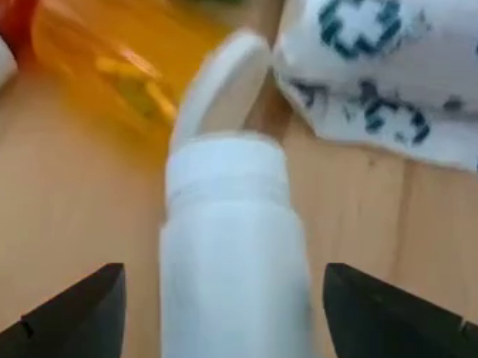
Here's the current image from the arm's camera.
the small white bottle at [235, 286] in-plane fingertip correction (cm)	0.3 to the right, 0.3 down
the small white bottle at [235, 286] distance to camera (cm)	11.3
